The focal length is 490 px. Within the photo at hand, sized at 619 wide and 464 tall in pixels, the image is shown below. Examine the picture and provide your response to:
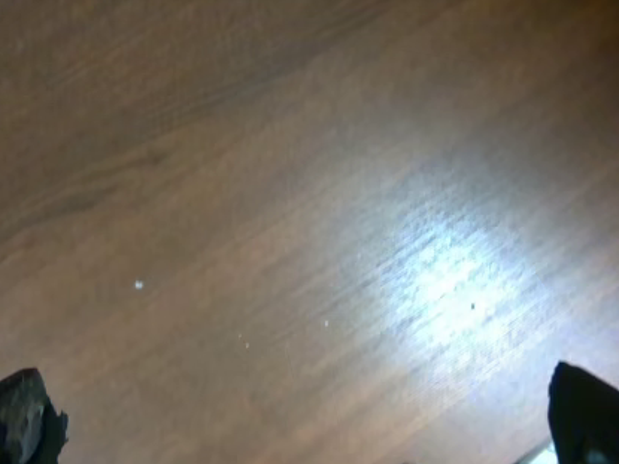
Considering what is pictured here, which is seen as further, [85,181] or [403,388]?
[403,388]

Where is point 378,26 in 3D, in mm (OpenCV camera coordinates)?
(44, -133, 311)

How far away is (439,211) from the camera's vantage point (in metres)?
0.353

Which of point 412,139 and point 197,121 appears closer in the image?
point 197,121

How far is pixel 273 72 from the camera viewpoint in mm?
301

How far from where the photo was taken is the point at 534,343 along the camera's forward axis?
404 millimetres

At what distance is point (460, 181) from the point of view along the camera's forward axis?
35.2 centimetres

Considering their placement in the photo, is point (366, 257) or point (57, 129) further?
point (366, 257)

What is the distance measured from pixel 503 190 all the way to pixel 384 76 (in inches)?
4.92

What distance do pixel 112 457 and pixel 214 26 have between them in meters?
0.298

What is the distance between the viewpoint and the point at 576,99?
1.182ft

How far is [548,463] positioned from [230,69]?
1.364 ft

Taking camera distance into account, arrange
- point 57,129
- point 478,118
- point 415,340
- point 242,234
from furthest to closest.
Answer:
point 415,340
point 478,118
point 242,234
point 57,129

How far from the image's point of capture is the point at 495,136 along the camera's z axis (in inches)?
13.81

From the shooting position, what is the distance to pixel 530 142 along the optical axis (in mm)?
359

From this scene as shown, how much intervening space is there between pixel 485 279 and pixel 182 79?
262 mm

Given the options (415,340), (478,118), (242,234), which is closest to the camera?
(242,234)

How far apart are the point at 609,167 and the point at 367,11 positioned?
226 millimetres

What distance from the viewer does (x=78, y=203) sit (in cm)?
28.9

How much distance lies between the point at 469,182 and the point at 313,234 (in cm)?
12.0

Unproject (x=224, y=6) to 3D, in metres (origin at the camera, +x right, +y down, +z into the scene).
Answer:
(-0.051, -0.136, 0.284)

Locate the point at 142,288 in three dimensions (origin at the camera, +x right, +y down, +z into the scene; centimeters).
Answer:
(-11.0, 3.7, 31.2)

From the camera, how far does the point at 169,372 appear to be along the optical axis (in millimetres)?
331
